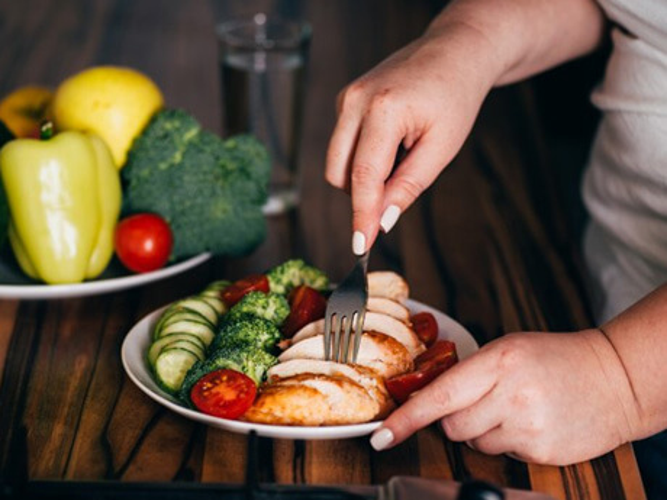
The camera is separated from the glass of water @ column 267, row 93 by 135.7 cm.
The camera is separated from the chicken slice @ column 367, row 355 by 101.7 cm.
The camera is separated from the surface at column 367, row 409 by 98.2 cm.
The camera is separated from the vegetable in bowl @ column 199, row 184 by 125.6 cm.
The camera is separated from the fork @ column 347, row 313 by 103.7 cm.
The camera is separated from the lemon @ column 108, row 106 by 126.8 cm.
